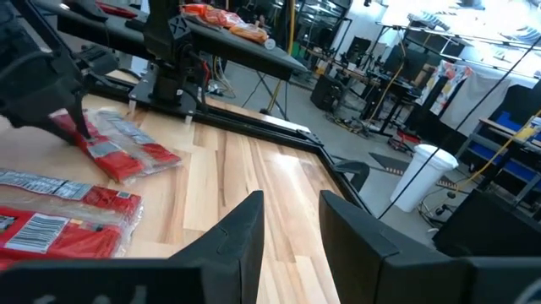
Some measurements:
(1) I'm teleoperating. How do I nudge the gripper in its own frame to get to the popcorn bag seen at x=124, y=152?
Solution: left: 214 mm; down: 78 mm; forward: 265 mm
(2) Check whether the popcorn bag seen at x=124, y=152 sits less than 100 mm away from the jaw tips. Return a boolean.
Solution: false
